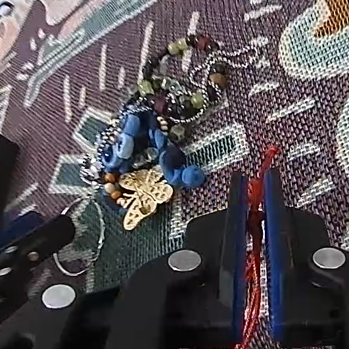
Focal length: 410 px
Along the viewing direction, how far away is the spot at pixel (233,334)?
Roughly 2.9 in from the viewpoint.
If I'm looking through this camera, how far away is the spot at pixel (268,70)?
Close to 8.2 in.
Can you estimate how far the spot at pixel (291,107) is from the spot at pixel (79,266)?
Approximately 6.1 in.
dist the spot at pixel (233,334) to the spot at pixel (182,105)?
Roughly 6.4 in.
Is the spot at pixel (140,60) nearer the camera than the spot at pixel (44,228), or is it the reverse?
That's the spot at pixel (44,228).
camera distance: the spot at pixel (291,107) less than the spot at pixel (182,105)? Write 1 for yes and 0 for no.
1
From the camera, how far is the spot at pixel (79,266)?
It's roughly 9.4 in from the lens.
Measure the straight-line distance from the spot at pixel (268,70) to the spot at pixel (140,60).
approx 4.5 in
